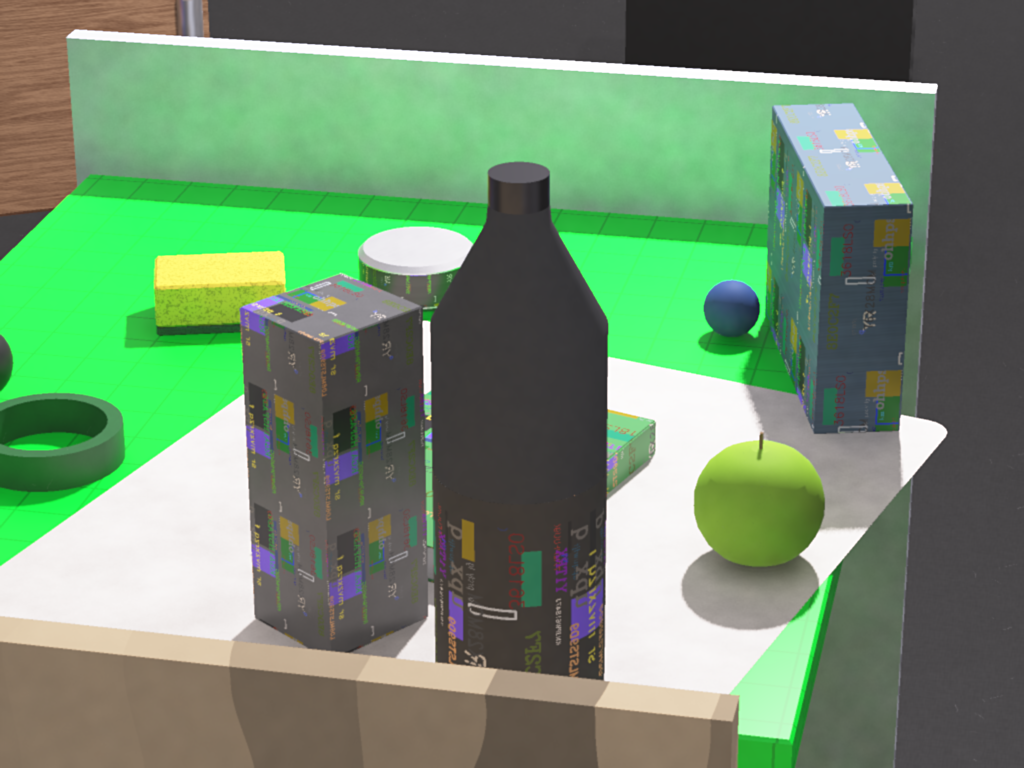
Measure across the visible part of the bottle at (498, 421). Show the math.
True span ≈ 8.7 cm
Edge pixels: (431, 421), (607, 421)
Span in the image = 607 - 431 = 176 px
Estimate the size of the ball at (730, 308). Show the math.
True span ≈ 3.9 cm
Edge pixels: (703, 308), (760, 308)
Span in the image = 760 - 703 = 57 px
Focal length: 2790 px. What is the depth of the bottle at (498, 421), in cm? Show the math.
Depth = focal length · true span / span in the image = 2790 · 8.7 / 176 = 137.9 cm
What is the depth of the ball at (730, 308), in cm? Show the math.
Depth = focal length · true span / span in the image = 2790 · 3.9 / 57 = 190.9 cm
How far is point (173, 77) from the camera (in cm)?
218.9
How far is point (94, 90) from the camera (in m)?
2.208
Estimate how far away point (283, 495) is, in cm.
151.7
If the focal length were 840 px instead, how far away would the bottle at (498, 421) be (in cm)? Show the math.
Depth = focal length · true span / span in the image = 840 · 8.7 / 176 = 41.5 cm
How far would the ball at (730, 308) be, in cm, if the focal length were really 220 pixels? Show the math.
Depth = focal length · true span / span in the image = 220 · 3.9 / 57 = 15.1 cm
